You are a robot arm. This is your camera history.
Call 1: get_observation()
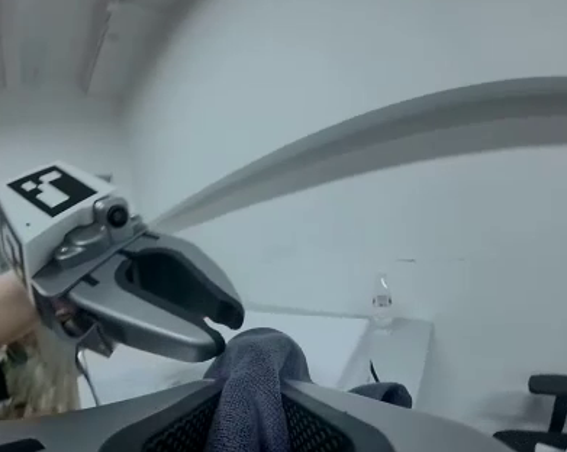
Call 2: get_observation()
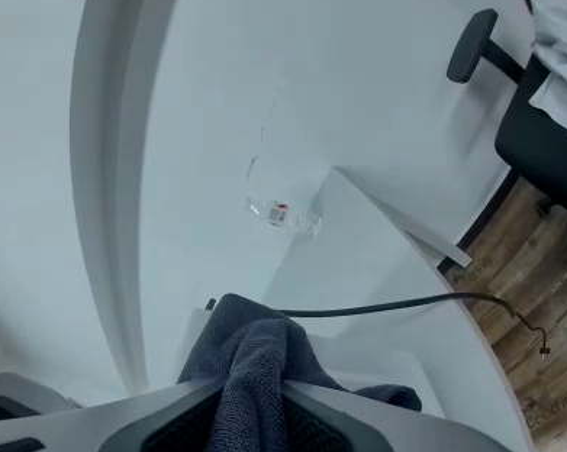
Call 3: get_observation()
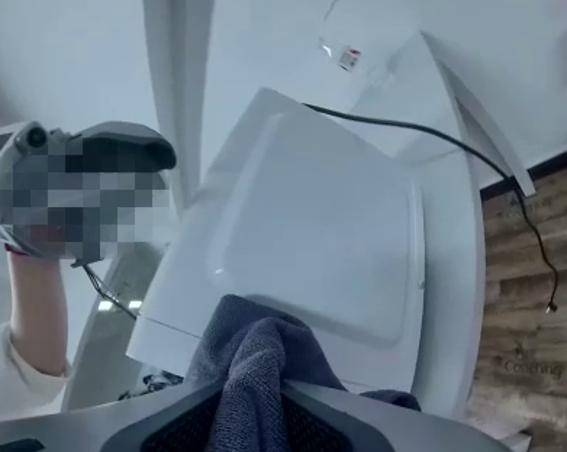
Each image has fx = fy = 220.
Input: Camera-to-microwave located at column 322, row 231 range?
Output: About 0.197 meters.
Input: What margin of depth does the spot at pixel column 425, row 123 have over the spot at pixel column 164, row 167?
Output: 0.208 meters farther.
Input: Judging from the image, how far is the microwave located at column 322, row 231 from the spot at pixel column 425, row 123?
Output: Just about 0.328 meters.
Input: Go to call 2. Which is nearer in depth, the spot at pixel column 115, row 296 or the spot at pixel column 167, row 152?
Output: The spot at pixel column 167, row 152 is the nearer one.
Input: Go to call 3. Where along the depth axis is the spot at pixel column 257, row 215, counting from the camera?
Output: Roughly 0.182 meters from the viewpoint.
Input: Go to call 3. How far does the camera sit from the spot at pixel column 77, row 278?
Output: Depth: 1.800 meters.
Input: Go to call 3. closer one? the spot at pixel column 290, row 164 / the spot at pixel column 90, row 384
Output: The spot at pixel column 290, row 164, it seems.
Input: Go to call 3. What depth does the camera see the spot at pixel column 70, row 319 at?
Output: It's roughly 1.586 meters from the lens.
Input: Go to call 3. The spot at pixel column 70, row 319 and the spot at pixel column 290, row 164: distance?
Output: Somewhere around 2.894 meters.
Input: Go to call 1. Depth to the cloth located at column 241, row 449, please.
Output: 0.051 meters, roughly.
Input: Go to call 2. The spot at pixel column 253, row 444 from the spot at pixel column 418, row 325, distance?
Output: Close to 0.254 meters.
